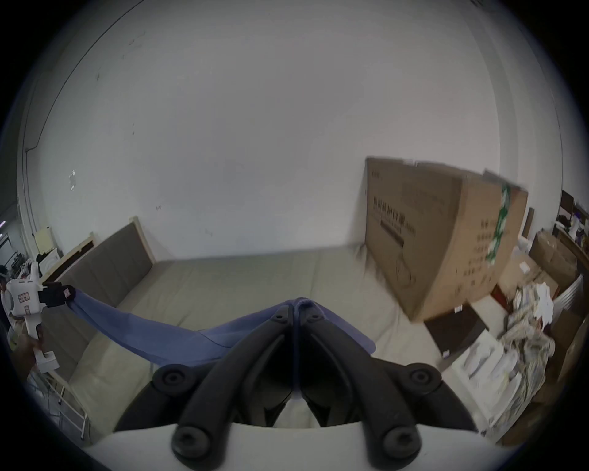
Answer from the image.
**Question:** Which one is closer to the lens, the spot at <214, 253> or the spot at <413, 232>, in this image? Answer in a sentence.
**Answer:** Pretty sure it's the spot at <413, 232>.

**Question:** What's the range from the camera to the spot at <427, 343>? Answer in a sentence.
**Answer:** It's roughly 37.2cm from the lens.

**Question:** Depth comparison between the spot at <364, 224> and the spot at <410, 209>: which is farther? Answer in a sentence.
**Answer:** My answer is the spot at <364, 224>.

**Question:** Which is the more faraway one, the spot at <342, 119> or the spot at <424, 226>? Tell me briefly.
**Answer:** Looks like the spot at <342, 119>.

